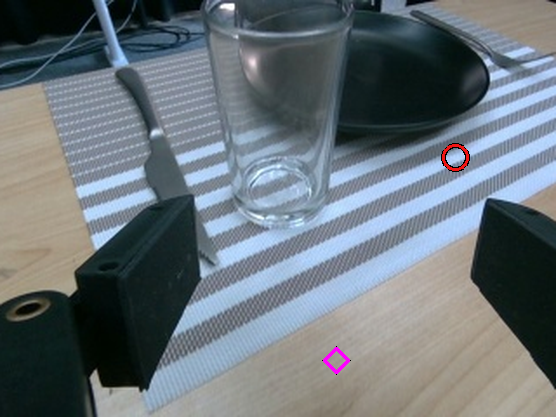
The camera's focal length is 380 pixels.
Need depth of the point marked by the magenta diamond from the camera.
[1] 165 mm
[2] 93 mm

1

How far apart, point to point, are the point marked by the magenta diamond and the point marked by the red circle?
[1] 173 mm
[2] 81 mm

1

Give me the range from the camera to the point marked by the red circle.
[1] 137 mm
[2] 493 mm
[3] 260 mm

3

